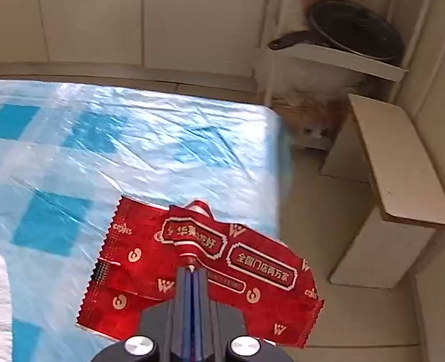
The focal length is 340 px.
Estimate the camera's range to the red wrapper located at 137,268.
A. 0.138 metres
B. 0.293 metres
A. 0.138 metres
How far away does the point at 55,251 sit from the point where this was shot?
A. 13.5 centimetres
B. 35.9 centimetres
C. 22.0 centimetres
C. 22.0 centimetres
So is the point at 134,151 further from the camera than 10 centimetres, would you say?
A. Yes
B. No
A. Yes
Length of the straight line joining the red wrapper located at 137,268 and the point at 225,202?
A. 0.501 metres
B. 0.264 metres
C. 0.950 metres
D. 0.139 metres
D. 0.139 metres
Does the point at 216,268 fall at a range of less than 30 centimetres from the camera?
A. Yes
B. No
A. Yes
